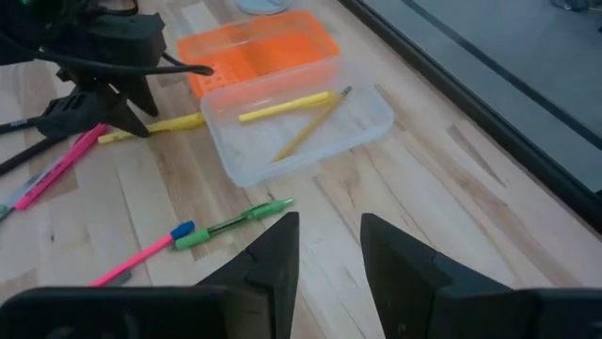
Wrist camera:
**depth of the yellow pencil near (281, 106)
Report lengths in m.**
The camera is 0.412 meters from the yellow pencil near (281, 106).

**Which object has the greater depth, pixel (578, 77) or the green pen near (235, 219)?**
Pixel (578, 77) is farther.

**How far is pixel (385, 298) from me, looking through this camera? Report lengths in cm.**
It's about 8.4 centimeters away.

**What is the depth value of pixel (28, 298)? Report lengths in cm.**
Estimated at 3.5 centimeters.

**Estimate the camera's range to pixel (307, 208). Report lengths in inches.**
13.7 inches.

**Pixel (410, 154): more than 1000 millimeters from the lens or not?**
No

